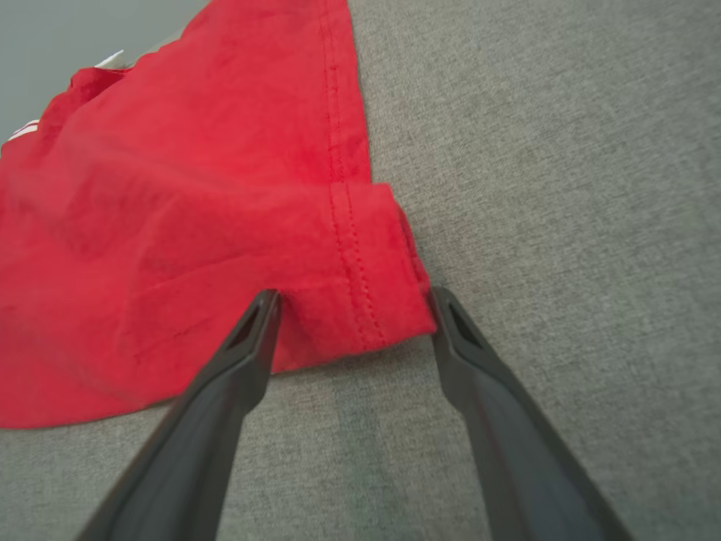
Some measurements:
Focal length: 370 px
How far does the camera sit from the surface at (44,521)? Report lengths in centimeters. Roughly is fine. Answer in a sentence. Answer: Looking through the camera, the surface at (44,521) is about 15cm away.
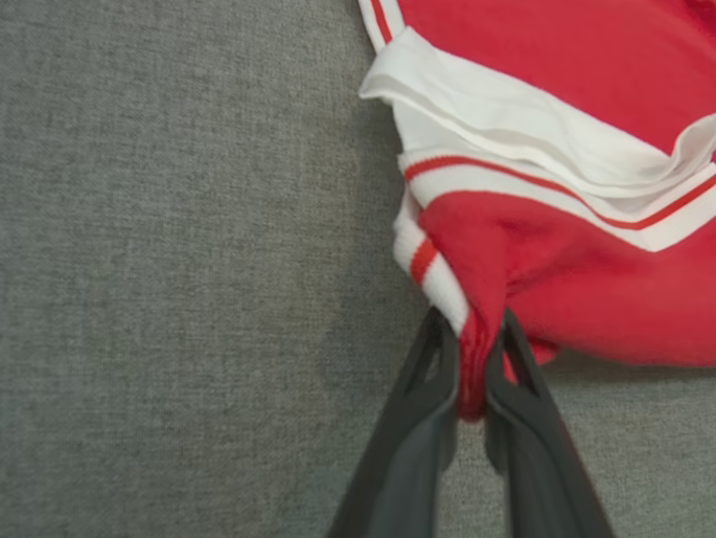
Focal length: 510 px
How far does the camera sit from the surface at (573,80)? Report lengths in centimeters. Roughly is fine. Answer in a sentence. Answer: Looking through the camera, the surface at (573,80) is about 19cm away.
